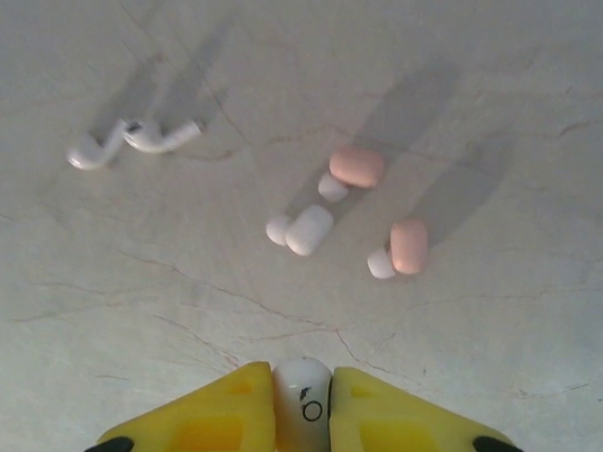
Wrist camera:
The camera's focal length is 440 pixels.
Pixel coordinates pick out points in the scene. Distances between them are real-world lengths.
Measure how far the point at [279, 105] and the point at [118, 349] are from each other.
Roughly 13.5 cm

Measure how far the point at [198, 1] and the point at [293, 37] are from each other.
Roughly 4.6 cm

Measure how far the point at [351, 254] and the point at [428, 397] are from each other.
Roughly 6.7 cm

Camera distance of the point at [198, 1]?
Roughly 19.3 cm

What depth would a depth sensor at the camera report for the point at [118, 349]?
Roughly 20.6 cm

